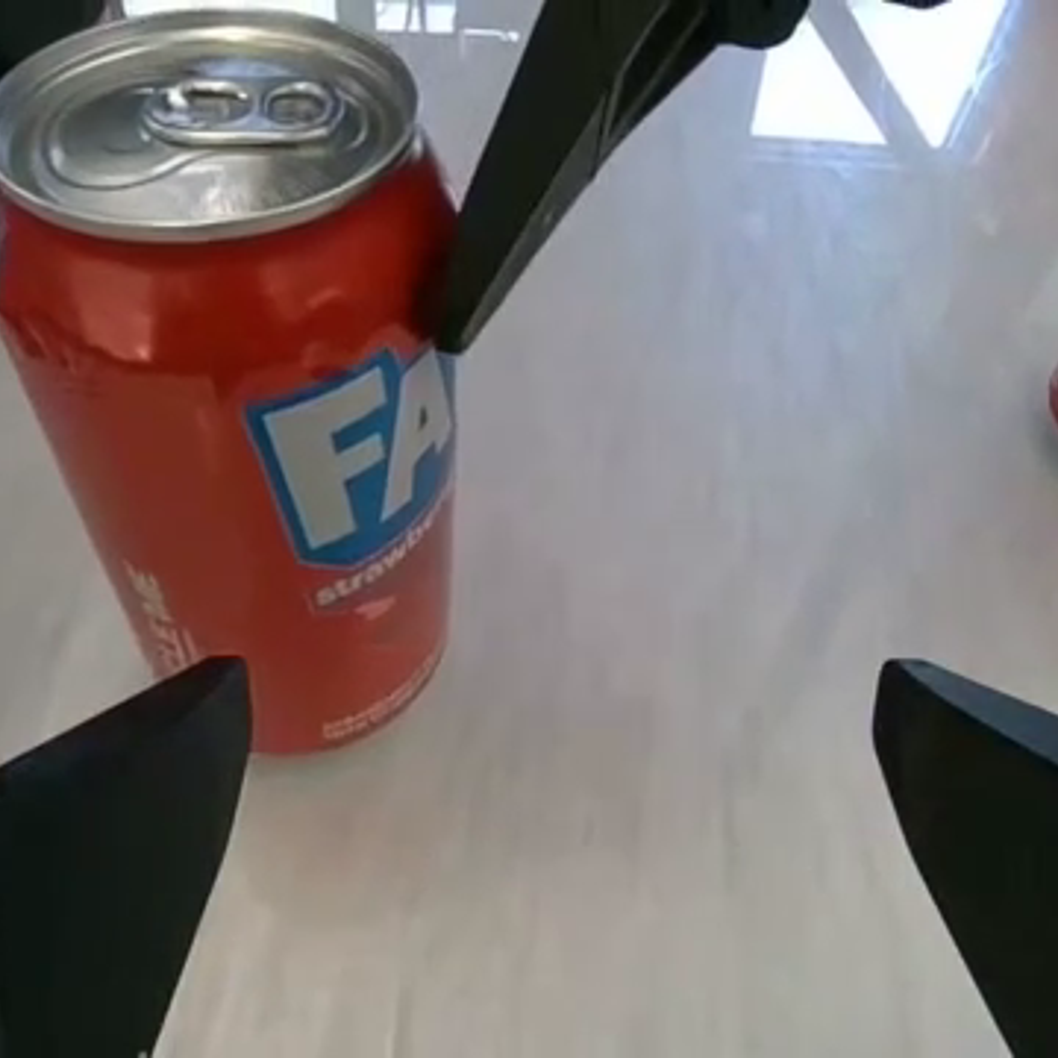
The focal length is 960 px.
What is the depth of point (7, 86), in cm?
11.9
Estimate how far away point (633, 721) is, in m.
0.207
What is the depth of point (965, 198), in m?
0.333
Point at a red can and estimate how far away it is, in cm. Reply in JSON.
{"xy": [216, 224], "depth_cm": 10.3}
